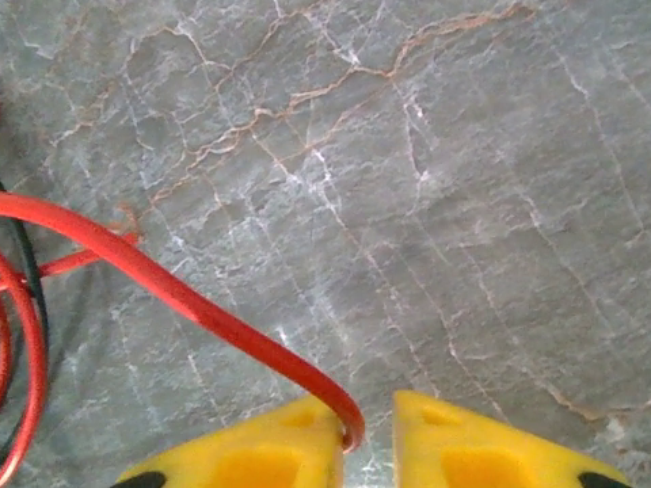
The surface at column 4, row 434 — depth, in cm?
About 16.6 centimetres

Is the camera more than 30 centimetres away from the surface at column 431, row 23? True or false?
False

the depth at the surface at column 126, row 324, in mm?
About 144 millimetres

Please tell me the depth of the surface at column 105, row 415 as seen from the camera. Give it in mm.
About 148 millimetres

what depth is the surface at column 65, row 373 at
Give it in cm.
About 15.4 centimetres

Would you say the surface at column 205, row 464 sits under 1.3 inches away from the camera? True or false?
False

